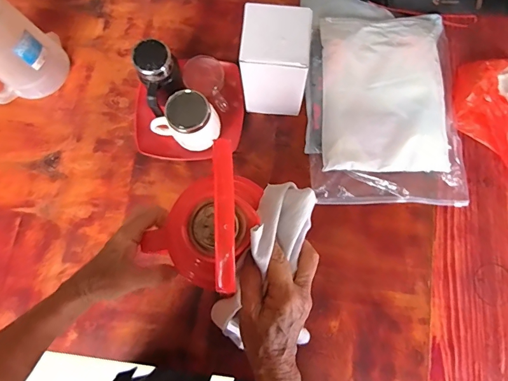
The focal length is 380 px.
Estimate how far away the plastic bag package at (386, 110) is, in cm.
73.6
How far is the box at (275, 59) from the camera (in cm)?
68.0
